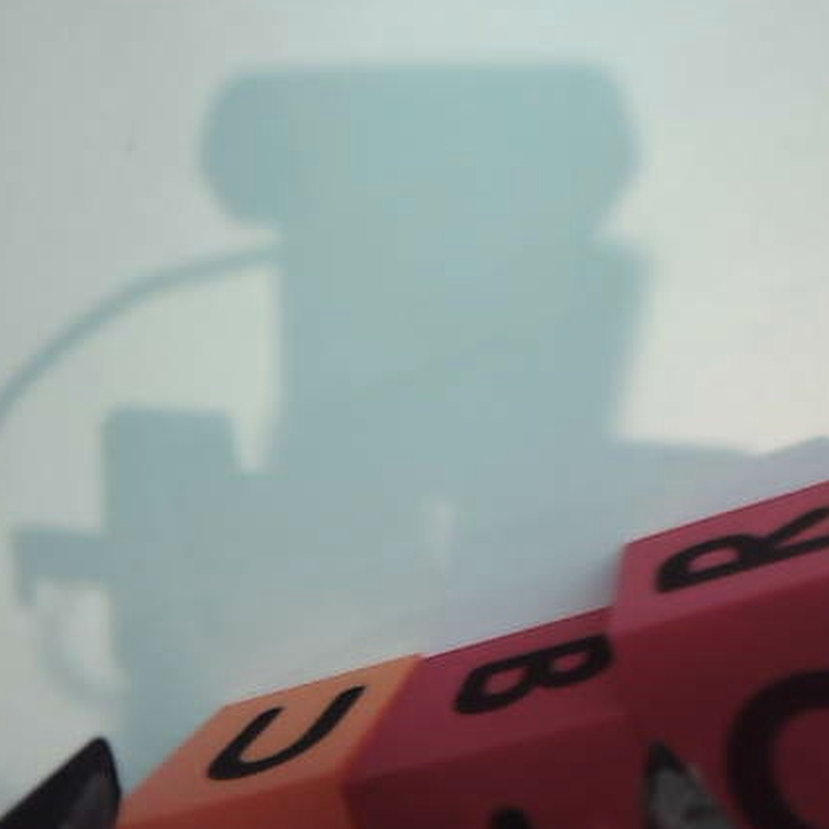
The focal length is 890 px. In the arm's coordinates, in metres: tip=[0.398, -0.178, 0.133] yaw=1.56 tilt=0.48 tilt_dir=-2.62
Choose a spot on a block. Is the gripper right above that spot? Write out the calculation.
Block: pixel (800, 637)
Going straight down, the gripper lands at: (535, 559)
Error right in the picture ~ 0.047 m
Error up in the picture ~ 0.006 m, after correcting for the viewing angle (in raw pixels, the point is below the landing spot)
Picture right, in the arm's axes = (cos(yaw), sin(yaw)) = (cos(1.56), sin(1.56)) = (0.011, 1.000)
Picture up, in the arm's axes = (-sin(yaw), cos(yaw)) = (-1.000, 0.011)
Move = error right * picture right + error up * picture up = 0.047 * (0.011, 1.000) + 0.006 * (-1.000, 0.011) = (-0.005, 0.047) m
Target = tip + move = (0.398, -0.178) + (-0.005, 0.047) = (0.393, -0.131) m
Length of the move = sqrt((-0.005)**2 + 0.047**2) = 0.047 m
Lined up (within 0.02 m)? 0.047 >= 0.02, so no
